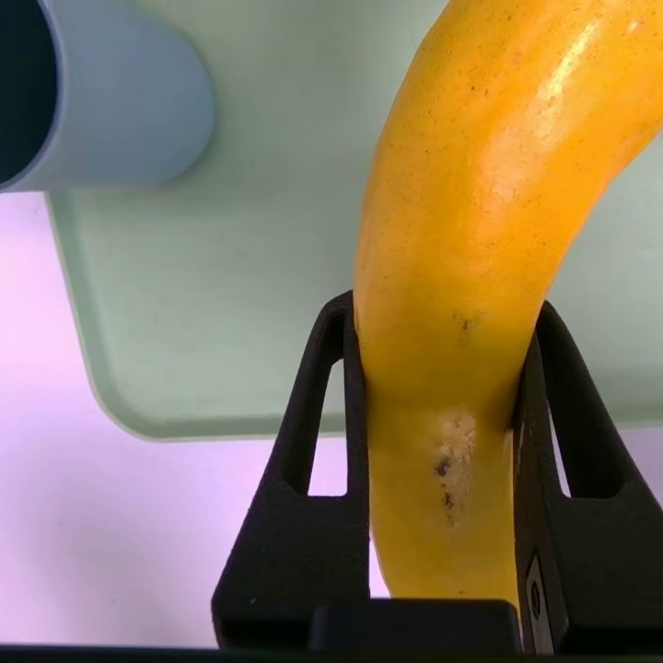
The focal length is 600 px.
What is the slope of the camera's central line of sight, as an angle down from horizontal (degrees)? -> approximately 68°
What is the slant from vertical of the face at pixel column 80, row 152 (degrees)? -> approximately 2°
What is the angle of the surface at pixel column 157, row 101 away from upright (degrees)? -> approximately 7°
